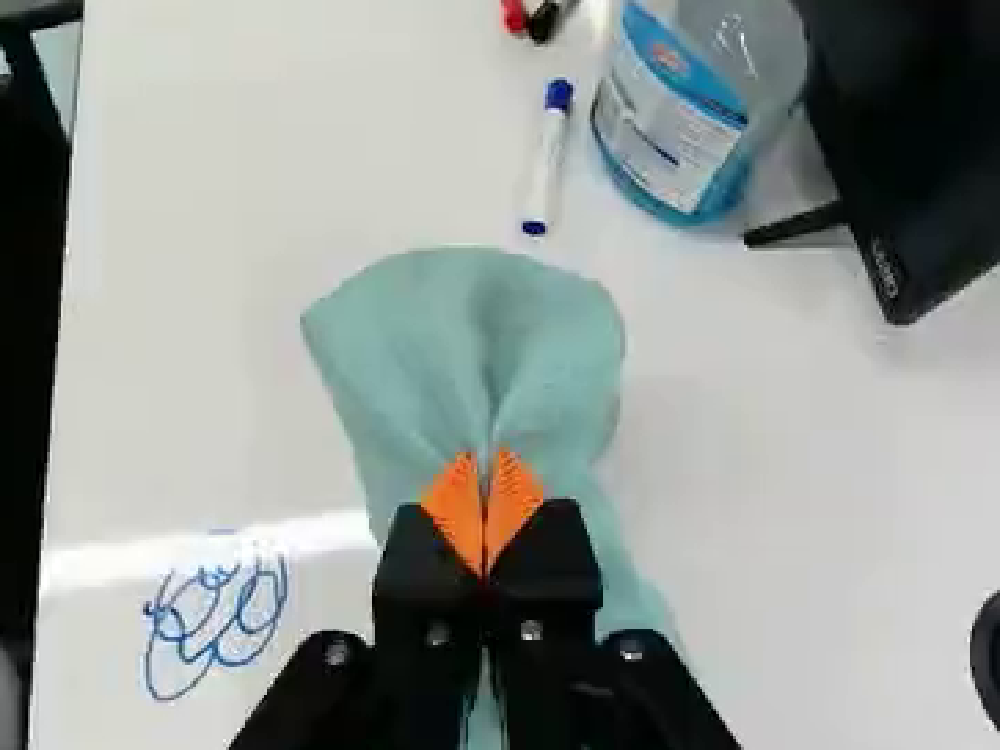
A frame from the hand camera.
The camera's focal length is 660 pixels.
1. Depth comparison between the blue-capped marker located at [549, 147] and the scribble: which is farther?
The blue-capped marker sits farther back.
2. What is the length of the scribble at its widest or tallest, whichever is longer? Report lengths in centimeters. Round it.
close to 7 cm
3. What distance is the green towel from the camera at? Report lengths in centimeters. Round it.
I'd say 21 cm.
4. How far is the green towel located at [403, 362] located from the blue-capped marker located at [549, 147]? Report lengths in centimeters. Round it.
Around 27 cm.
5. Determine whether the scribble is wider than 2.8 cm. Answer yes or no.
Yes
